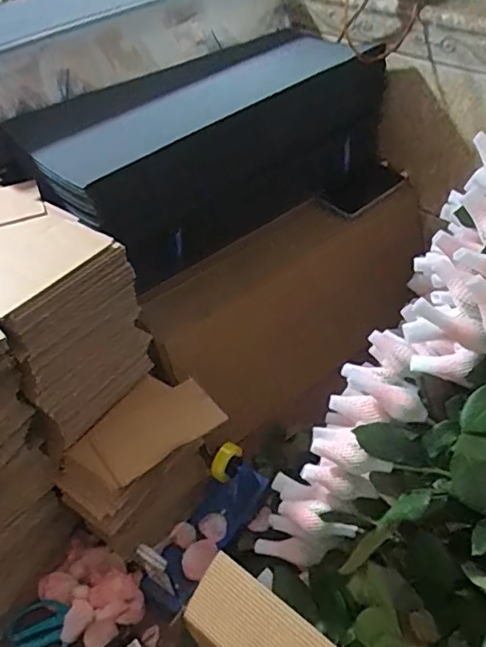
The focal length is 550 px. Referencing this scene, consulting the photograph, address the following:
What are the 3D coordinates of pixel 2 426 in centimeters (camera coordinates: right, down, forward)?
(-25.0, 10.7, 57.3)

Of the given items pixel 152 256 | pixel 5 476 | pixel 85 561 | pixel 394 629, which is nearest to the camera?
pixel 394 629

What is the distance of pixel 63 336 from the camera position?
588mm

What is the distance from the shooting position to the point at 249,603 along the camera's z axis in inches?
19.14

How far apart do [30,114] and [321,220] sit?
1.562ft

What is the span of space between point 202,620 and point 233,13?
0.951 metres

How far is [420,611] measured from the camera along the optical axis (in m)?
0.567

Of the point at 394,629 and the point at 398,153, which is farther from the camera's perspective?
the point at 398,153

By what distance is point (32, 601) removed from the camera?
688 mm

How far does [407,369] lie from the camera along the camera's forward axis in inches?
23.38

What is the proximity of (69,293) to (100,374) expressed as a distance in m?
0.119

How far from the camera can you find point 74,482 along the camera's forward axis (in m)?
0.619

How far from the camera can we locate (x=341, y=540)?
2.027 ft

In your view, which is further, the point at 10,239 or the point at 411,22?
the point at 411,22

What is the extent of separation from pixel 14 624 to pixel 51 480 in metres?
0.188

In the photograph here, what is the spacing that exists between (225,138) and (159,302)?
246mm

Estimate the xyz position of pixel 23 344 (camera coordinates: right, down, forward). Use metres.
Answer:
(-0.219, 0.021, 0.550)

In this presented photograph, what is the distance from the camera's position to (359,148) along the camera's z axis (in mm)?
943

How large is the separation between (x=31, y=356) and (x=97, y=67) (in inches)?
18.66

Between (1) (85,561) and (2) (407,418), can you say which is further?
(1) (85,561)

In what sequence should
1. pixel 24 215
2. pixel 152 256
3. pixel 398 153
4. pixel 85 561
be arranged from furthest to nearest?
pixel 398 153, pixel 152 256, pixel 85 561, pixel 24 215

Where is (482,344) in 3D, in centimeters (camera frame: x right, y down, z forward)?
(21.8, 1.9, 49.5)

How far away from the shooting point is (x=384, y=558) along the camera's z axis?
0.568m
